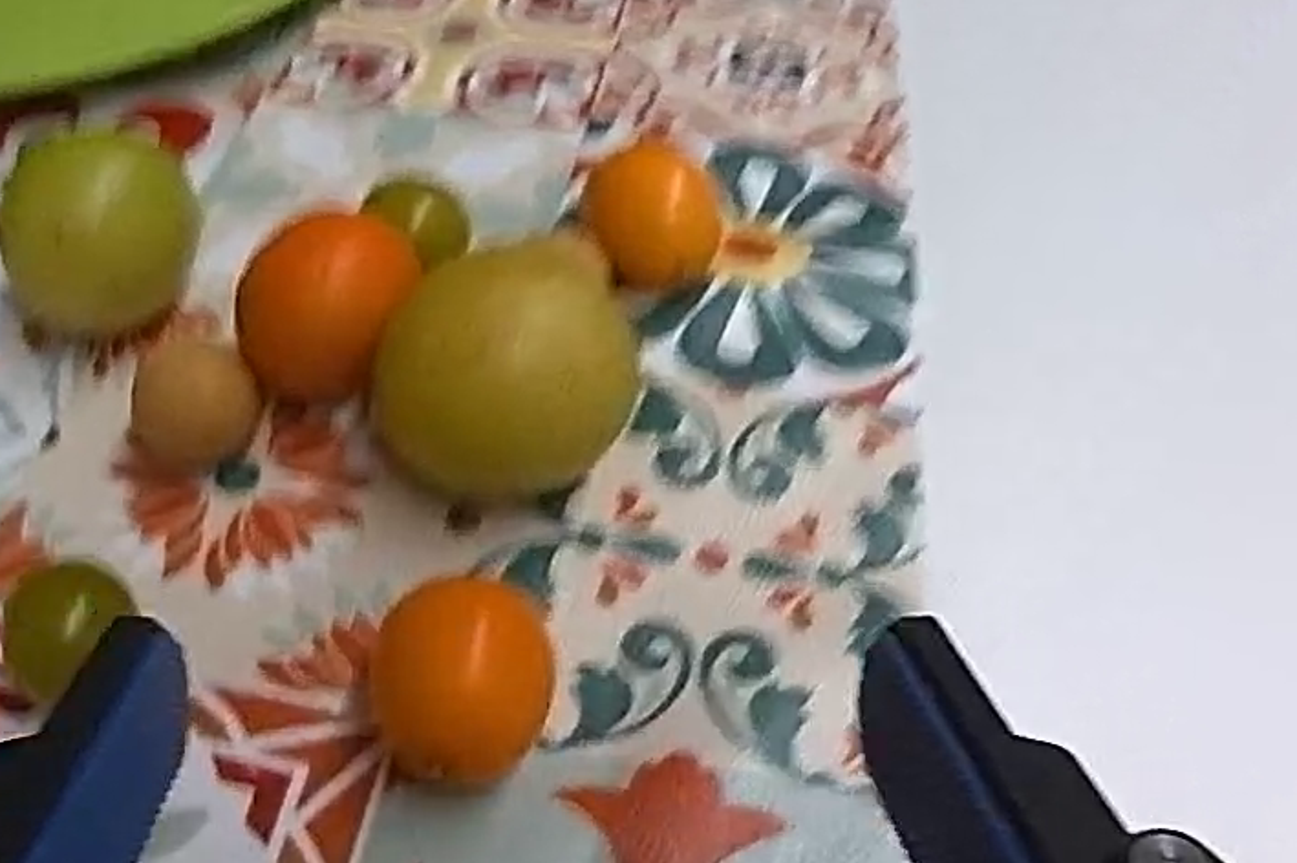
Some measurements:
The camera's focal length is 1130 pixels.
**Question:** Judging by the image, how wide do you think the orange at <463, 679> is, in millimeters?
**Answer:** Somewhere near 31mm.

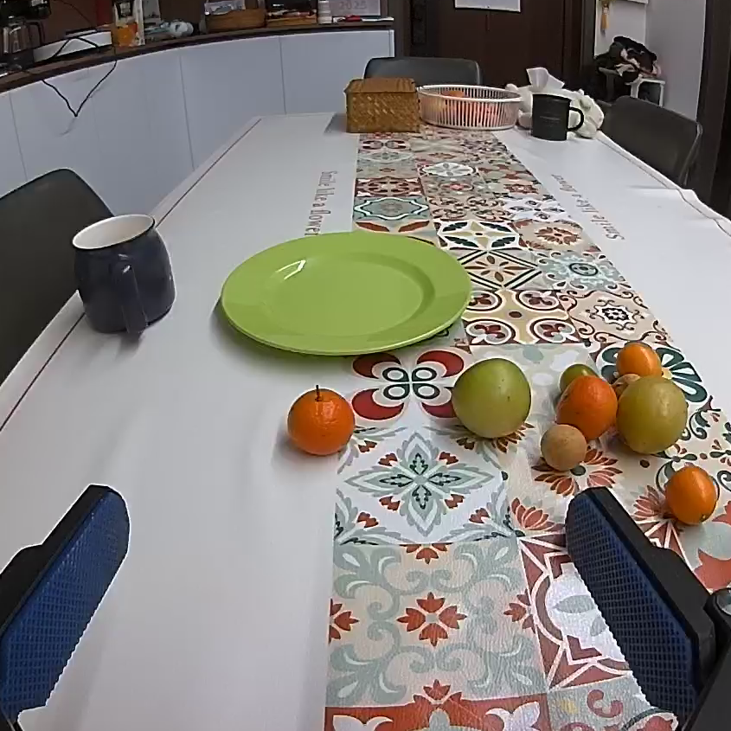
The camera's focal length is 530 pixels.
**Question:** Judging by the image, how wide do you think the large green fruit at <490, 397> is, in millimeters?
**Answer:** Somewhere near 49mm.

